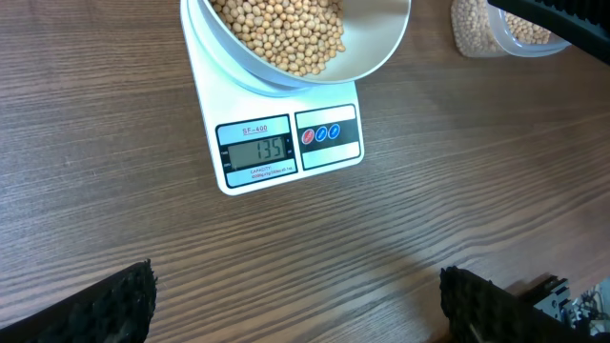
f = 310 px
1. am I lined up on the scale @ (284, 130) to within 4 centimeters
yes
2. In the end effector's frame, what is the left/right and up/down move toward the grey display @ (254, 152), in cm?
left by 4.4 centimeters, down by 3.3 centimeters
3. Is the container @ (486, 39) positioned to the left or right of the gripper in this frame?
right
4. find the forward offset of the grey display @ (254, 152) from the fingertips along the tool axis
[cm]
18.2 centimeters
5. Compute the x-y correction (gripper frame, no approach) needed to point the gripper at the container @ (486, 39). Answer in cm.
right by 21.2 centimeters, up by 5.4 centimeters
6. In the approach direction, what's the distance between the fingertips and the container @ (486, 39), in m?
0.321 meters
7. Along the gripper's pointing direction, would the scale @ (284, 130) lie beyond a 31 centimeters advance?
no
